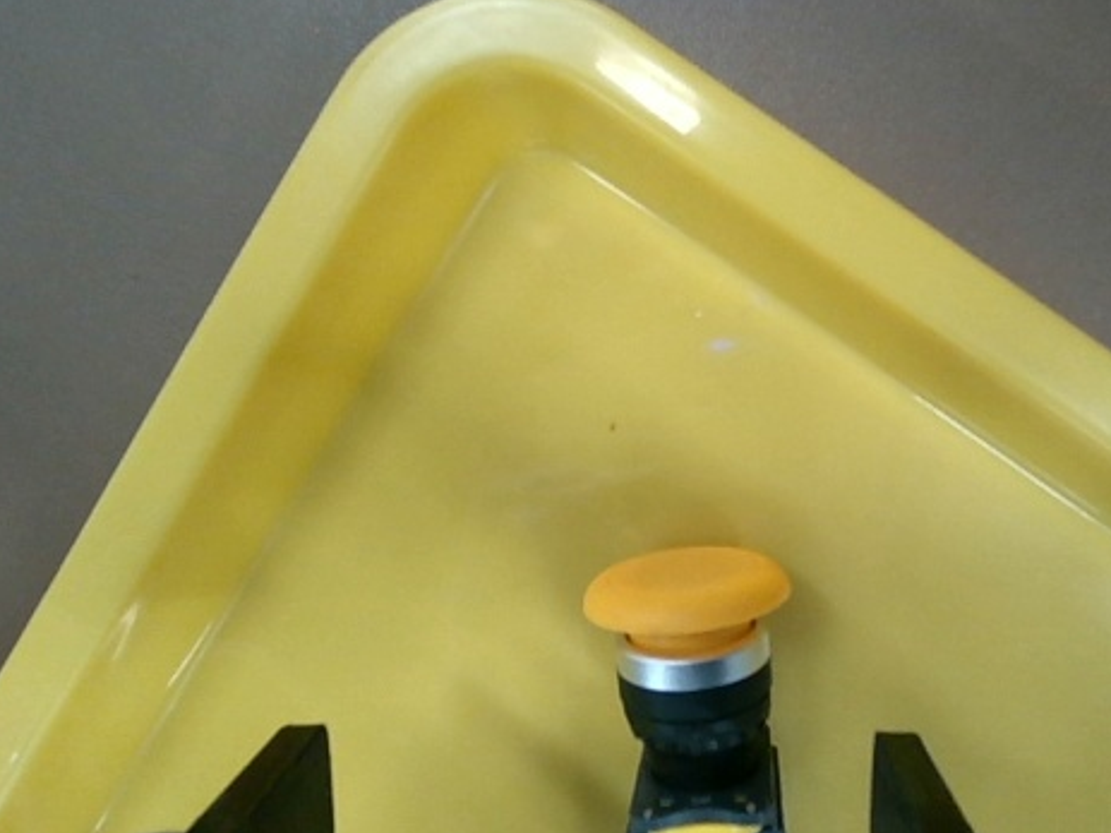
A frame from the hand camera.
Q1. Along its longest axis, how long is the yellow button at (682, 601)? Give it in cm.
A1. It comes to about 3.7 centimetres.

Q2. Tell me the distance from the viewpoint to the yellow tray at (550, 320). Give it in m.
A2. I'd say 0.193 metres.

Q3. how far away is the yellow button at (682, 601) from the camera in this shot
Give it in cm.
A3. Around 16.9 centimetres.

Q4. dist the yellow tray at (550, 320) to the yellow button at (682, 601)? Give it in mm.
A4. Best guess: 64 millimetres.

